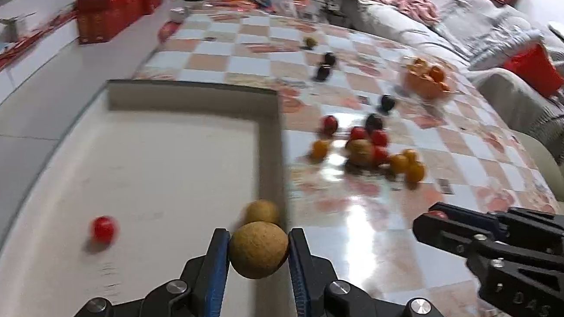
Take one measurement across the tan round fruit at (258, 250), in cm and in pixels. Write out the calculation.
Real span ≈ 2.4 cm
Edge pixels: (258, 221), (258, 278)
Span in pixels = 278 - 221 = 57 px
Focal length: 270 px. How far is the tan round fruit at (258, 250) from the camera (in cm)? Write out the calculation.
Depth = focal length * real span / span in pixels = 270 * 2.4 / 57 = 11.4 cm
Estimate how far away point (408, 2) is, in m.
1.627
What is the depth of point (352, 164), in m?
0.272
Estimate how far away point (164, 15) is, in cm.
227.1
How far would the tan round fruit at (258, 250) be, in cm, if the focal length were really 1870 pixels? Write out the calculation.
Depth = focal length * real span / span in pixels = 1870 * 2.4 / 57 = 78.7 cm
